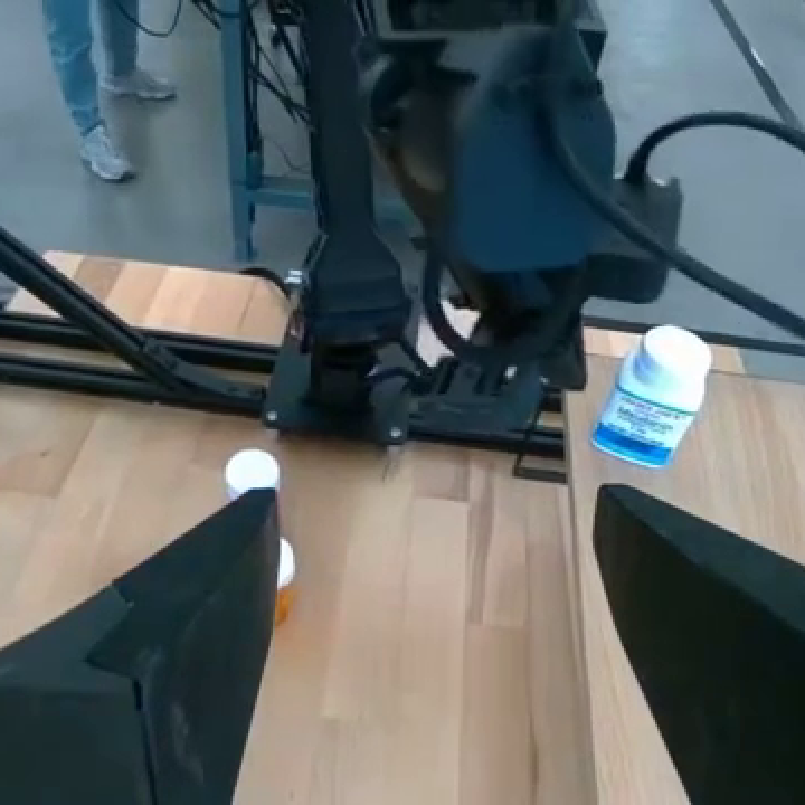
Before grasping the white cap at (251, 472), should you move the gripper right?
No.
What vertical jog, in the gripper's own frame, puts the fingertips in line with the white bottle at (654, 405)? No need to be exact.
Down by 10 cm.
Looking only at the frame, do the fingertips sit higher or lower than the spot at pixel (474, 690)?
Higher.
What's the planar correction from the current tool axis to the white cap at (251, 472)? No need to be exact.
Left by 10 cm, down by 18 cm.
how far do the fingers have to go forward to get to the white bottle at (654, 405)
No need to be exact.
29 cm.
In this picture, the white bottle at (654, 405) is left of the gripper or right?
Right.
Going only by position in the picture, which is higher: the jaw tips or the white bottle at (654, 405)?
The white bottle at (654, 405).
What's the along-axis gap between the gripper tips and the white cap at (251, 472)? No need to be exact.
36 cm.
